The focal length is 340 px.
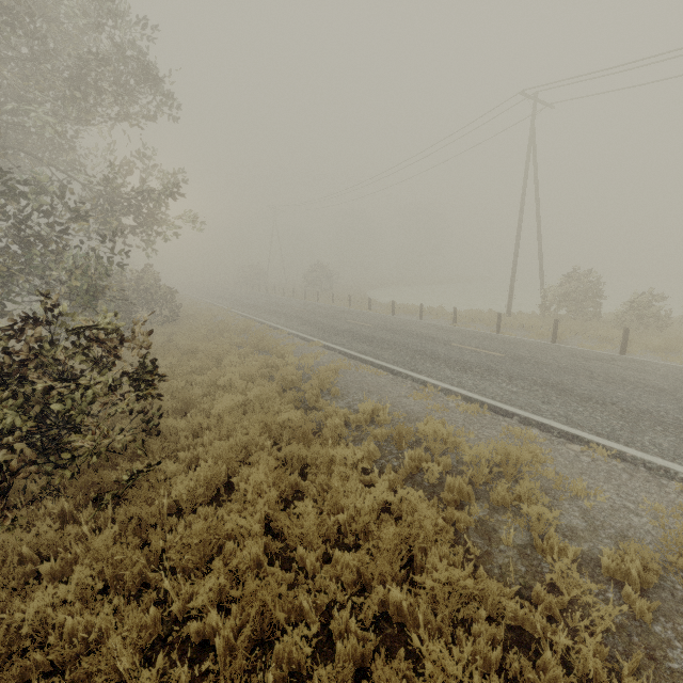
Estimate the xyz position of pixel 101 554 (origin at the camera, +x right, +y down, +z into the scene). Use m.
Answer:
(-2.88, 2.56, 4.11)

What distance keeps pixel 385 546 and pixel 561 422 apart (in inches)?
208

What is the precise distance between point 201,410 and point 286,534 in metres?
5.09

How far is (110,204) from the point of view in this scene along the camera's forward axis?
12211mm

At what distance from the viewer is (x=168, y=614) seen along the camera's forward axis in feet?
12.5

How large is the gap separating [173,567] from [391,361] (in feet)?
28.6

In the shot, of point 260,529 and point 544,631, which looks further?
point 260,529

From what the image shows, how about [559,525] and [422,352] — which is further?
[422,352]

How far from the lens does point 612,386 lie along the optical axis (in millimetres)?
8828

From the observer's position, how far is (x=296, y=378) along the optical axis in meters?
10.0

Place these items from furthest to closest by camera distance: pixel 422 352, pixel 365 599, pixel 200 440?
pixel 422 352
pixel 200 440
pixel 365 599

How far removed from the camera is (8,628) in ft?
11.4

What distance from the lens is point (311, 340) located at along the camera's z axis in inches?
615

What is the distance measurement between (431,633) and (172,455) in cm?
531

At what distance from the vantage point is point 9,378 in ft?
15.4

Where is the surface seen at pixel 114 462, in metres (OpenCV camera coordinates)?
(-4.19, 2.24, 6.32)

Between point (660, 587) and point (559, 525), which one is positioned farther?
point (559, 525)

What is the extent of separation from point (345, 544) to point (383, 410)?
384cm

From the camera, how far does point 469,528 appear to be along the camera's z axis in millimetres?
4766

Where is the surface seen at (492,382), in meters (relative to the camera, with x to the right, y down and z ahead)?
(4.20, 1.14, 9.50)

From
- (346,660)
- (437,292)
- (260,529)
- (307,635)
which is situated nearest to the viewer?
(346,660)
